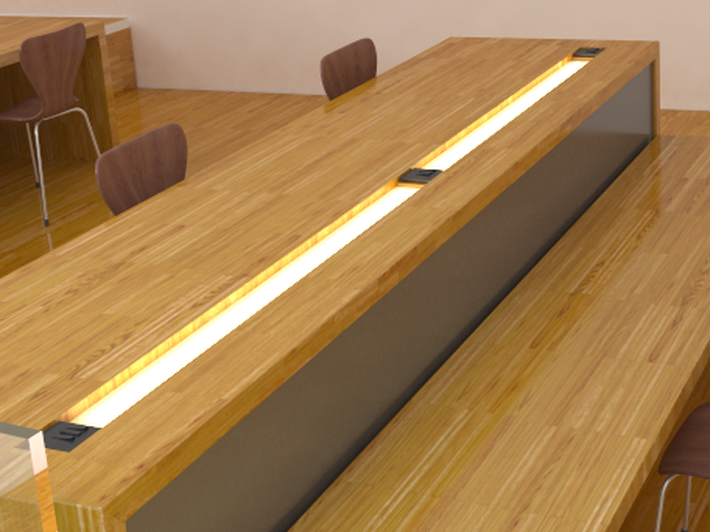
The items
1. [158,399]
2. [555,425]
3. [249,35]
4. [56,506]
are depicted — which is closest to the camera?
[56,506]

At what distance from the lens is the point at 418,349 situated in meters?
2.94

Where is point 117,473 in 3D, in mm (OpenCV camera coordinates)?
(-343, 300, 2025)

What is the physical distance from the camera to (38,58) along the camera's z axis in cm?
502

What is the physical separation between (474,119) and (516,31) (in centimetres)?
263

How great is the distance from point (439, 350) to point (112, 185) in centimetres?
93

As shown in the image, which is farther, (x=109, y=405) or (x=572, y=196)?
(x=572, y=196)

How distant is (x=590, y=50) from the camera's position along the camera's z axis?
4545 mm

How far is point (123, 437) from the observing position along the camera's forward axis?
83.9 inches

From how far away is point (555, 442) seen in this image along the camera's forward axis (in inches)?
105

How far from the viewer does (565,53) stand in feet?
14.8

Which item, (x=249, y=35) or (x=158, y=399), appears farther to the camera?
(x=249, y=35)

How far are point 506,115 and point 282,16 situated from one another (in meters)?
3.13

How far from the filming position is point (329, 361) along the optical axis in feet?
8.41

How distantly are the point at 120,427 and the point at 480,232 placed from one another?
1.29 m

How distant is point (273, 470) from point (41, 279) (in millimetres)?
729

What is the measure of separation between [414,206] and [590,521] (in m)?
0.95

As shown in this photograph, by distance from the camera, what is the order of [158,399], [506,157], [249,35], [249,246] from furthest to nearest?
[249,35]
[506,157]
[249,246]
[158,399]

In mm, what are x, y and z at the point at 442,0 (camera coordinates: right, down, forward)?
(412, -1242, 6399)

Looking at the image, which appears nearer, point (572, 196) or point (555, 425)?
point (555, 425)

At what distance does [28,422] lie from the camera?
7.24 ft

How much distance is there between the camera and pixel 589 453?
2615 mm

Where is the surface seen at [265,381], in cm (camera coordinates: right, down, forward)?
(-15, 19, 233)
